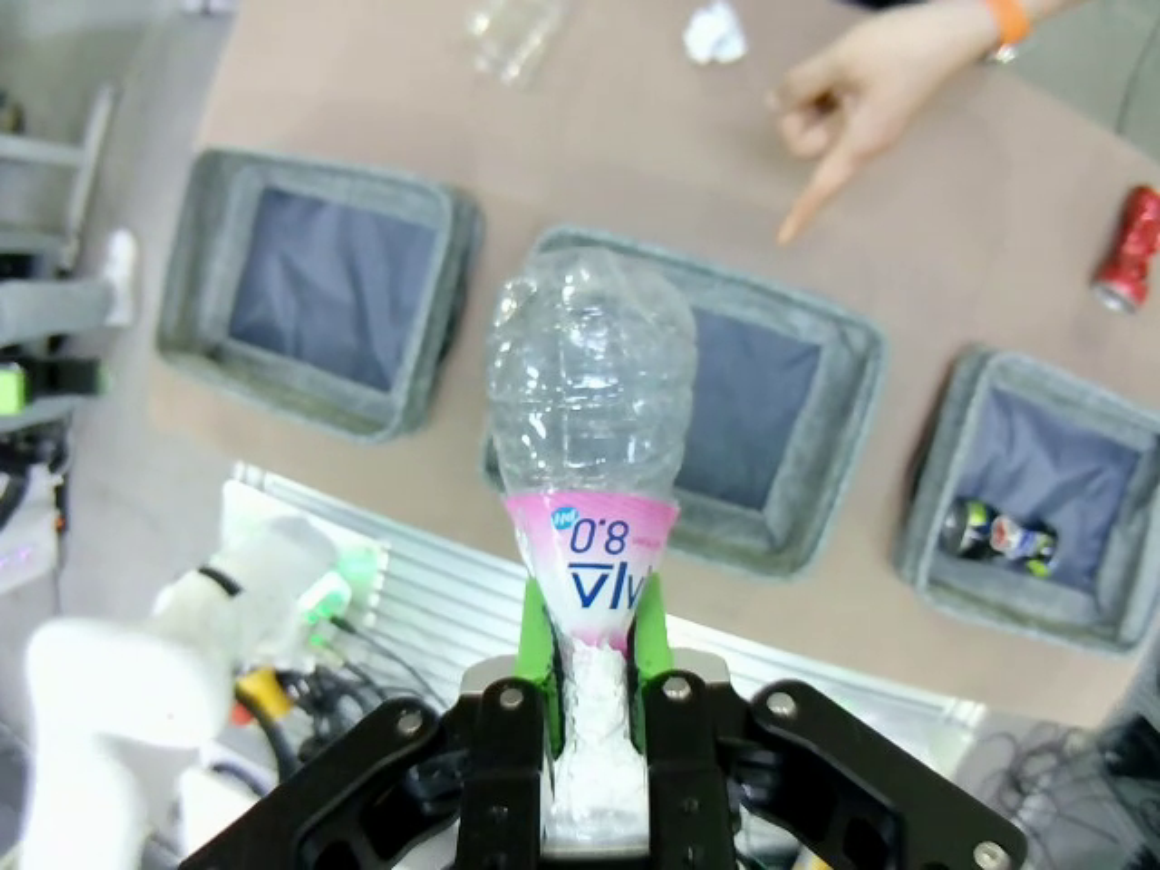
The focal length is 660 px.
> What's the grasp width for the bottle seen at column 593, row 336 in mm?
It's about 39 millimeters across.
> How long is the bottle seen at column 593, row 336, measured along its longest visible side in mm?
Estimated 78 millimeters.
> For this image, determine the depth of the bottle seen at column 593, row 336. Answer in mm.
Roughly 128 millimeters from the viewpoint.
